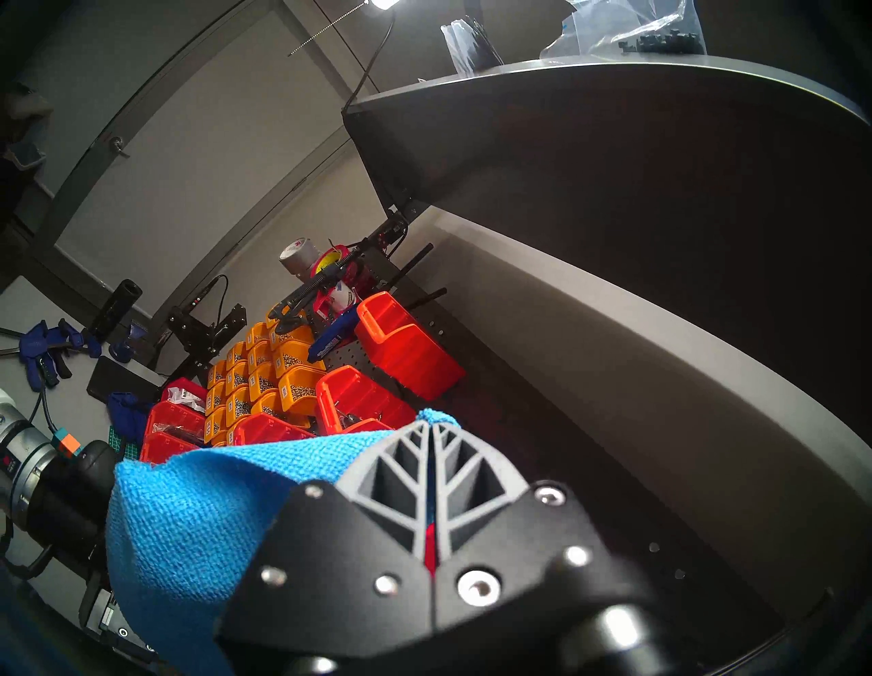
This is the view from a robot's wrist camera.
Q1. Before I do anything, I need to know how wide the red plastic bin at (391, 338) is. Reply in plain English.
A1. A grasp on the red plastic bin at (391, 338) requires a jaw opening of about 74mm.

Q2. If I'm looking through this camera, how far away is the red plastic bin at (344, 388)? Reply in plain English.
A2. The red plastic bin at (344, 388) is at a depth of 417mm.

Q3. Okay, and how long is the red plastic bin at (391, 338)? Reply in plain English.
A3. Measured along its longest side, the red plastic bin at (391, 338) is about 176mm.

